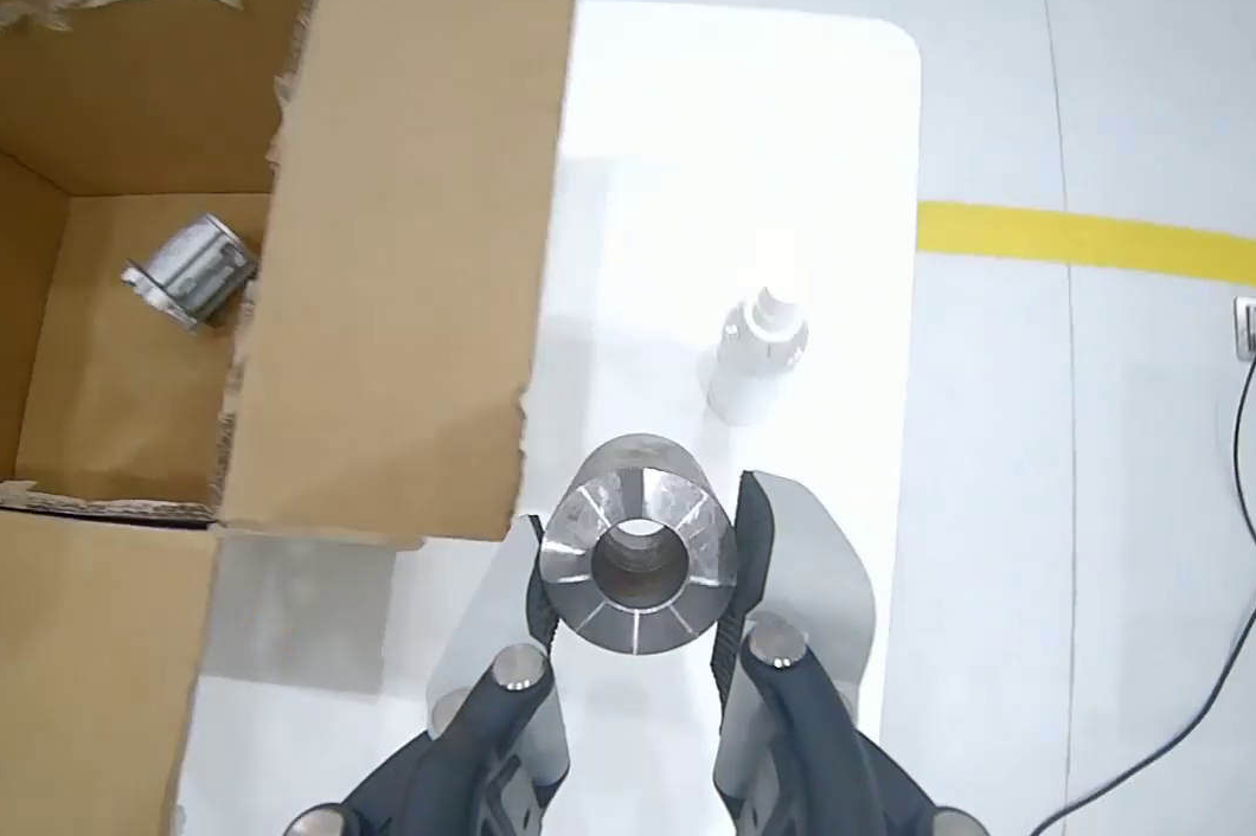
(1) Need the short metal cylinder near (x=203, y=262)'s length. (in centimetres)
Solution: Roughly 6.2 centimeters at its longest.
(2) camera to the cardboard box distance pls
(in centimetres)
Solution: Maybe 29.1 centimeters.
